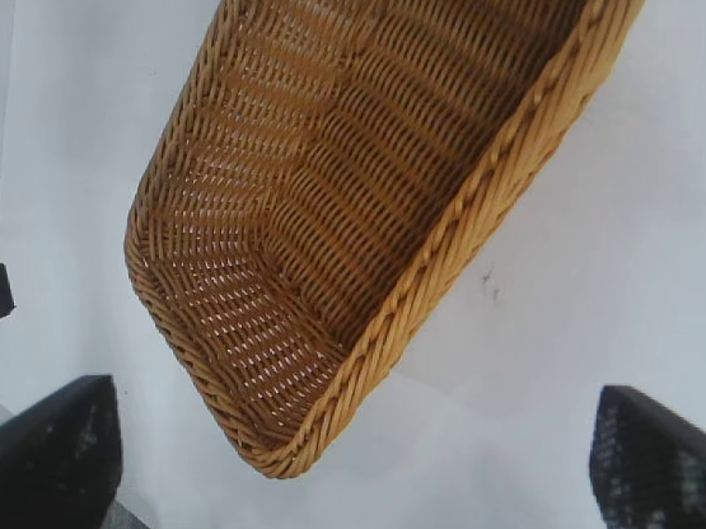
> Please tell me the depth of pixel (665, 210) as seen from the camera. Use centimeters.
Pixel (665, 210) sits about 26.9 centimeters away.
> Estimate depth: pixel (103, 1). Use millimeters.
That's 529 millimeters.
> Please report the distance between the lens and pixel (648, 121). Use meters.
The depth is 0.272 meters.
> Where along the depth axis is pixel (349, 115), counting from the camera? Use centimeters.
37.1 centimeters from the camera.
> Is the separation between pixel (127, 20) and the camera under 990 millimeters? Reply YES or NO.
YES
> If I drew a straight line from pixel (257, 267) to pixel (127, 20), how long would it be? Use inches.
My estimate is 9.6 inches.
